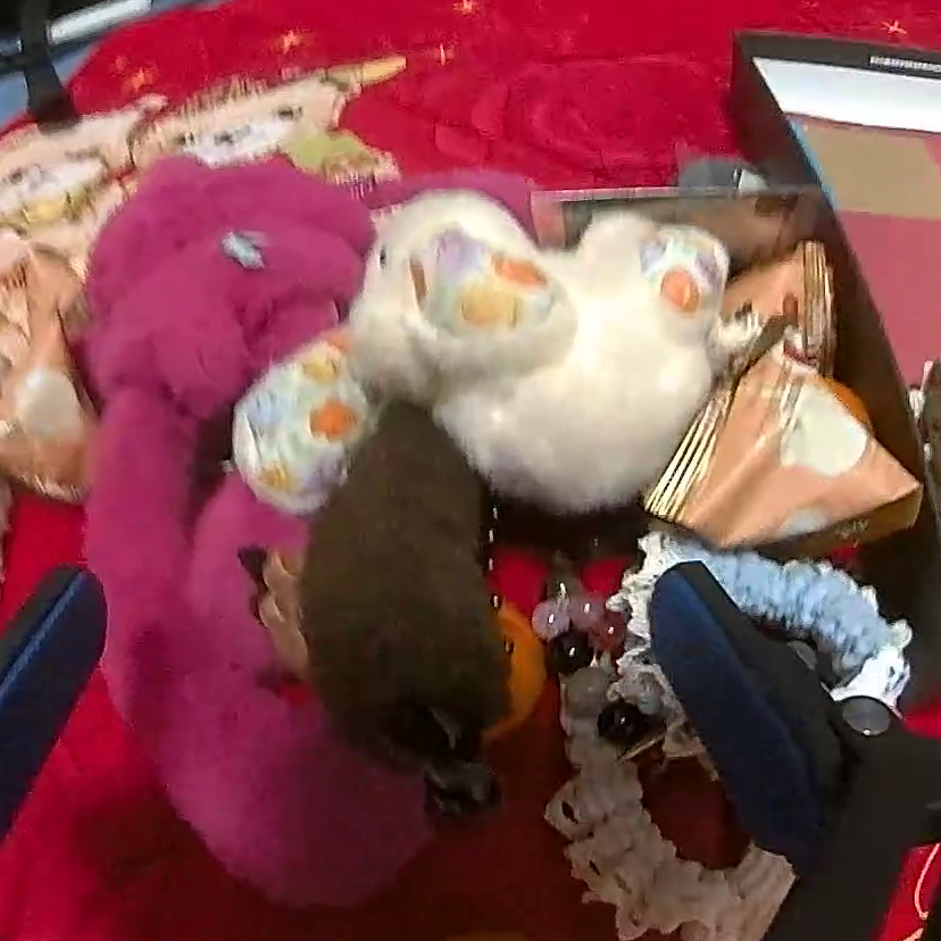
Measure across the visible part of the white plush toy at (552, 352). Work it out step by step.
True size ≈ 7.3 cm
Edge pixels: (352, 308), (710, 388)
Apparent size = sqrt((710 - 352)^2 + (388 - 308)^2) = 367 px
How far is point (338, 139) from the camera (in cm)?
35.4
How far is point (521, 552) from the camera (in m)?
0.17
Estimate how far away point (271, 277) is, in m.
0.17
